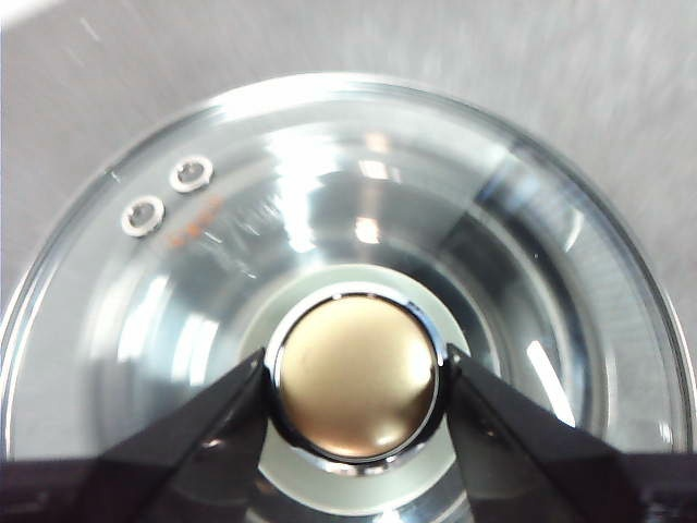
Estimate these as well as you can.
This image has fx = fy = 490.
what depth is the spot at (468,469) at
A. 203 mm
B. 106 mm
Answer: B.
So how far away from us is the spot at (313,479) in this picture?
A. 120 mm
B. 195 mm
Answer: A.
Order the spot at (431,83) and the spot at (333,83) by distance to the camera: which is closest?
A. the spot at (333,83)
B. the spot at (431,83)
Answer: A.
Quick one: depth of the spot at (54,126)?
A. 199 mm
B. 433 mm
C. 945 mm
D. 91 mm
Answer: B.
